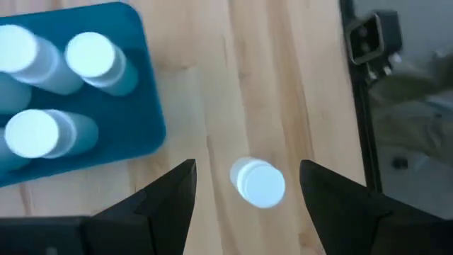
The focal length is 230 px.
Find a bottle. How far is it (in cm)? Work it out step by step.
Location: (96, 59)
Endpoints: (87, 82), (117, 47)
Apparent span = sqrt((117 - 87)^2 + (82 - 47)^2) = 46 px
Real span: about 3.7 cm
Distance from the camera = focal length * real span / apparent span = 230 * 3.7 / 46 = 18.5 cm
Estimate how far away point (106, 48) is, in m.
0.178
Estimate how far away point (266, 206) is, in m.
0.199
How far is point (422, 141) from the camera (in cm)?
32.0
